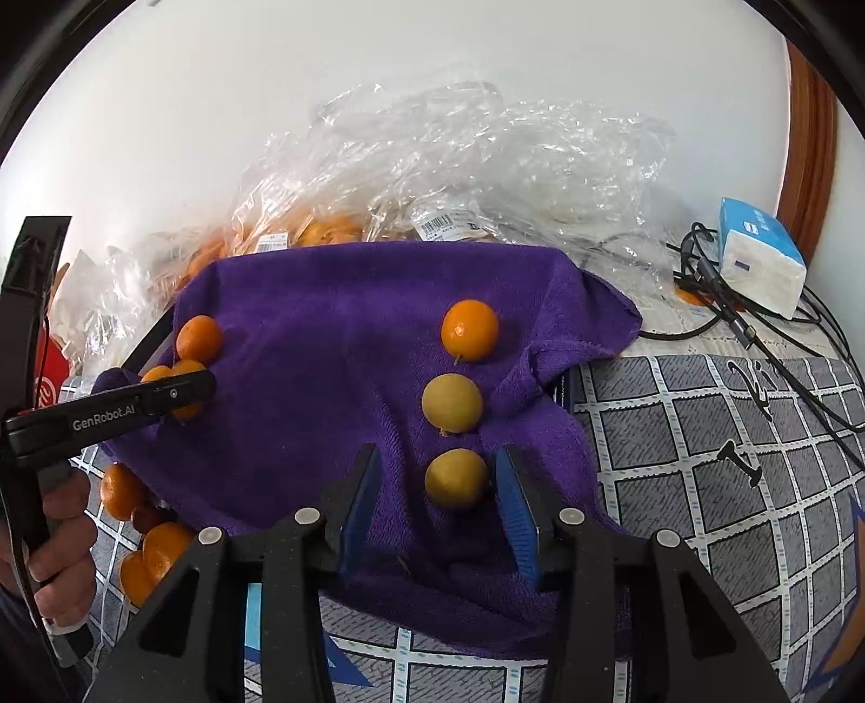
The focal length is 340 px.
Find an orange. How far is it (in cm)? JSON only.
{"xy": [470, 328], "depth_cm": 16.7}
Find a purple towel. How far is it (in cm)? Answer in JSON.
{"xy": [331, 352], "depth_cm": 20.0}
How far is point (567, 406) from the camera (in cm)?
12.3
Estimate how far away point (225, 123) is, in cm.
27.0
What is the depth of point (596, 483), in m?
0.105
